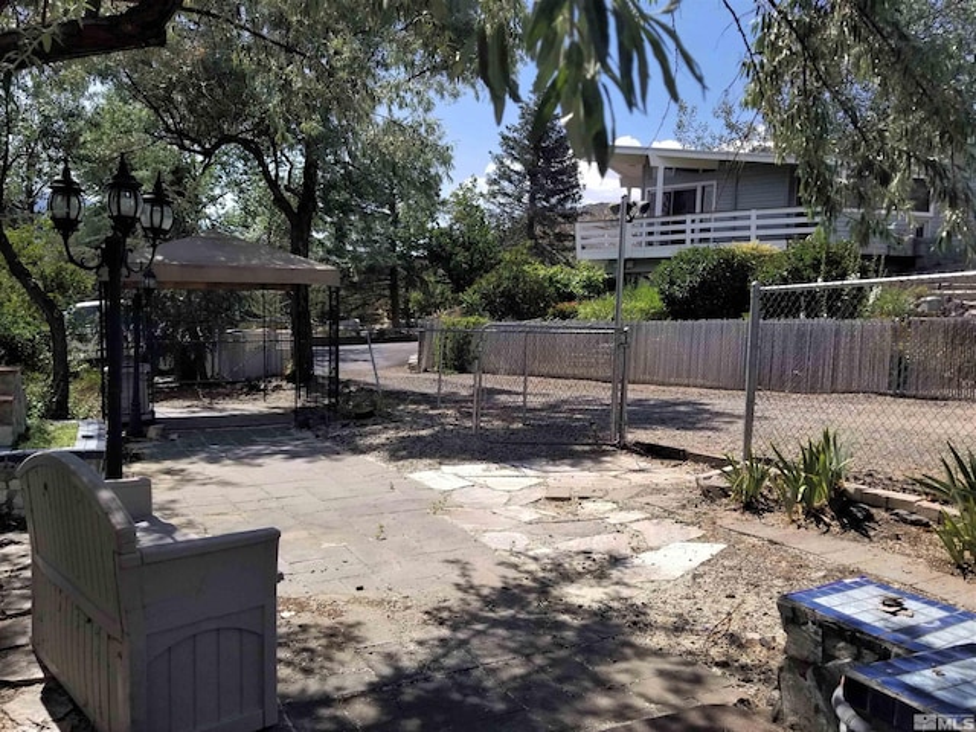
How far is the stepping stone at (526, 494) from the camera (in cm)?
698.4
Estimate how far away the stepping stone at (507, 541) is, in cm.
557.8
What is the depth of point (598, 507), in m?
6.55
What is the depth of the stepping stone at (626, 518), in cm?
618.8
